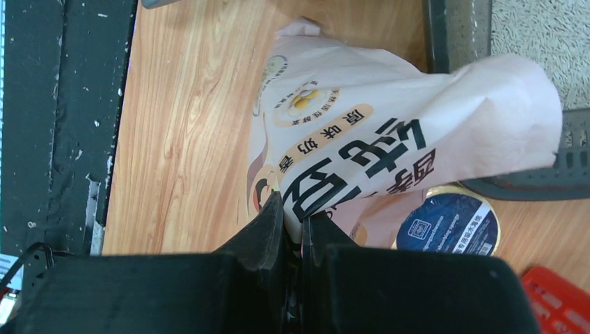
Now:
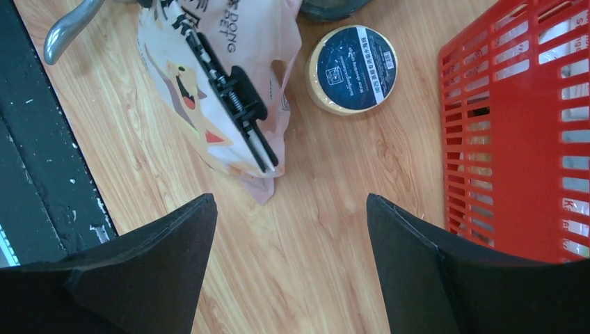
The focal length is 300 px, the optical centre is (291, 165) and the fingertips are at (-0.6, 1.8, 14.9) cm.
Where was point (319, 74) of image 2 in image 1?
[407, 218]
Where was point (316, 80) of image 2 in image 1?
[400, 221]
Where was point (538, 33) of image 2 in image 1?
out of view
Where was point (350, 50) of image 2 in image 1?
[456, 217]
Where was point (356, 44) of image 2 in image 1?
[467, 216]
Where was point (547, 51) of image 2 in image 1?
out of view
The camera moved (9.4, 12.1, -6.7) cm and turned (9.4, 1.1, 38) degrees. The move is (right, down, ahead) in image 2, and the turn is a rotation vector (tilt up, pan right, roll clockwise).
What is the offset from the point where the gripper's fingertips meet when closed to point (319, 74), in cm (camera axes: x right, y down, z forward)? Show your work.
Same point in image 1: (407, 218)
Lens distortion: small
Corrected for the turn = (407, 218) rotated by (-9.4, -1.1, -38) degrees = (427, 183)
Disparity in y = 183 - 74 = 109 px
Pixels from centre = 183 - 165 = 18 px
Depth = (focal length × move down - pixels from centre × move ahead) / disparity = (300 × 12.1 - 18 × (-6.7)) / 109 = (3630 - (-120.6)) / 109 = 3750.6 / 109 = 34.4 cm
Right of the camera = (x - centre x) × depth / focal length = (319 - 291) × 34.4 / 300 = 3.2 cm
Down from the camera = (y - centre y) × depth / focal length = (74 - 165) × 34.4 / 300 = -10.4 cm
From the fingertips = (right, down, depth) - fingertips = (3.2, -10.4, 34.4) - (-0.6, 1.8, 14.9) = (3.8, -12.2, 19.5) cm
Between the fingers? no
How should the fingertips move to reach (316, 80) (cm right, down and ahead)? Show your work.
Same point in image 1: (400, 221)
Lens distortion: small
Corrected for the turn = (400, 221) rotated by (-9.4, -1.1, -38) degrees = (424, 189)
Disparity in y = 189 - 80 = 109 px
Pixels from centre = 189 - 165 = 24 px
Depth = (focal length × move down - pixels from centre × move ahead) / disparity = (300 × 12.1 - 24 × (-6.7)) / 109 = (3630 - (-160.8)) / 109 = 3790.8 / 109 = 34.8 cm
Right of the camera = (x - centre x) × depth / focal length = (316 - 291) × 34.8 / 300 = 2.9 cm
Down from the camera = (y - centre y) × depth / focal length = (80 - 165) × 34.8 / 300 = -9.9 cm
From the fingertips = (right, down, depth) - fingertips = (2.9, -9.9, 34.8) - (-0.6, 1.8, 14.9) = (3.5, -11.7, 19.9) cm
Between the fingers? no
